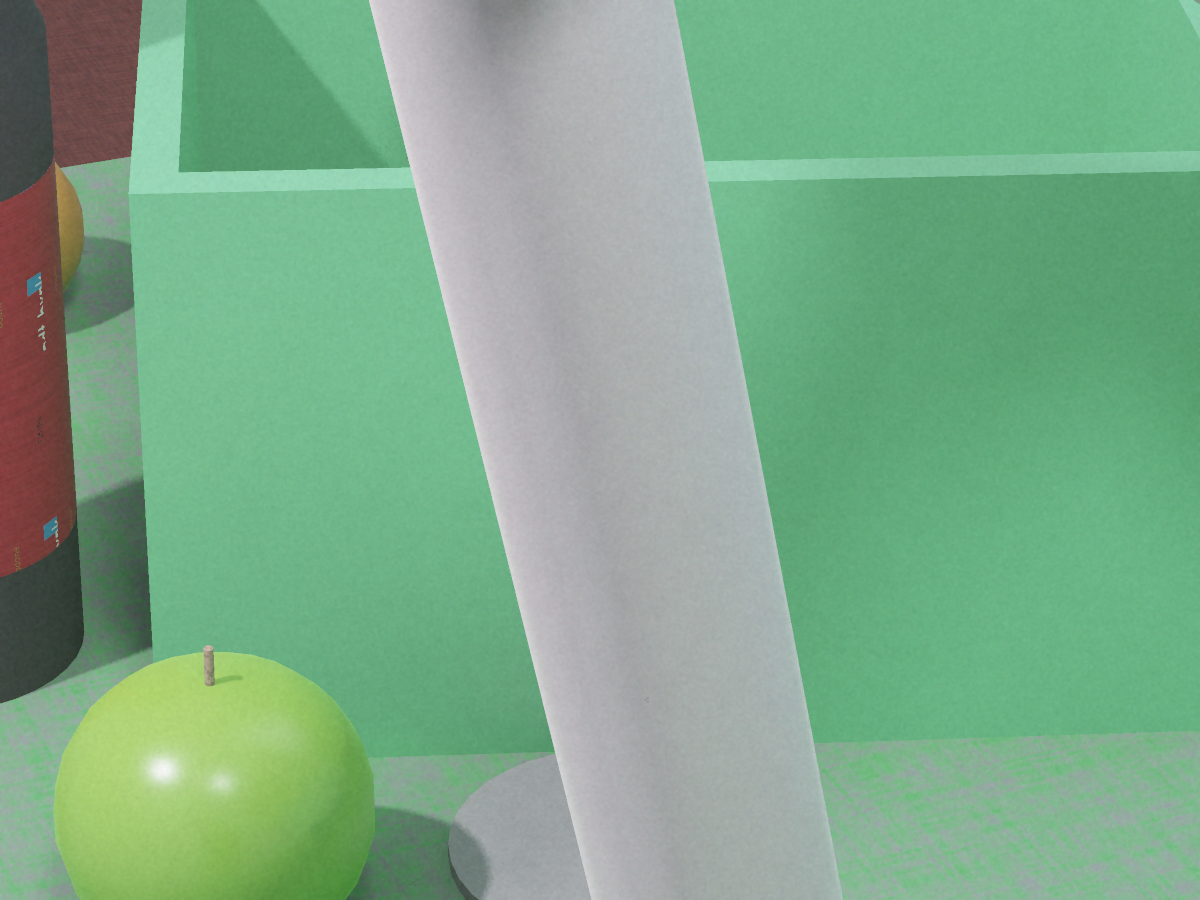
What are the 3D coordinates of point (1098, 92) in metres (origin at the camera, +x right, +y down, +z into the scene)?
(0.152, -0.109, 1.156)

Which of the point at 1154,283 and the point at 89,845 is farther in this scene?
the point at 1154,283

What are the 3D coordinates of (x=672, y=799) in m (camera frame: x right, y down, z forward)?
(0.012, 0.058, 0.626)

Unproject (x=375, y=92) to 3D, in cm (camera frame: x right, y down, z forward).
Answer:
(-6.7, -10.7, 113.7)

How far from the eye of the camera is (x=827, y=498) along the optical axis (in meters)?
1.00

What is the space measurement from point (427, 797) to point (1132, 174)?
0.815 ft

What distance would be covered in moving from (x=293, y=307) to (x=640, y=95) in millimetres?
422

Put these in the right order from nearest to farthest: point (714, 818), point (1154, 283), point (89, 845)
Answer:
1. point (714, 818)
2. point (89, 845)
3. point (1154, 283)

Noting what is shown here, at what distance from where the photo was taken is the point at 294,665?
1012 mm

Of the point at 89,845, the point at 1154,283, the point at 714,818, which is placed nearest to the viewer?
the point at 714,818

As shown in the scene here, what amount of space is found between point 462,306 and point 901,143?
601 mm

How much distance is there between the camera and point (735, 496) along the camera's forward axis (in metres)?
0.60

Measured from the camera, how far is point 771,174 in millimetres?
956

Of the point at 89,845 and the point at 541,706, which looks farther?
the point at 541,706

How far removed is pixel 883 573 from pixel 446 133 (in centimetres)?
48.1

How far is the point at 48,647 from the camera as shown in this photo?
1.05 meters

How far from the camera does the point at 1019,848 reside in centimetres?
99.5

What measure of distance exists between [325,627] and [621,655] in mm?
408

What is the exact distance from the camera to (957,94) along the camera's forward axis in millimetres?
1152

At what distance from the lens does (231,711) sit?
0.92m

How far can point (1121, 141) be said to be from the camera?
1.14 metres

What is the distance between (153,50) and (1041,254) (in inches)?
9.64
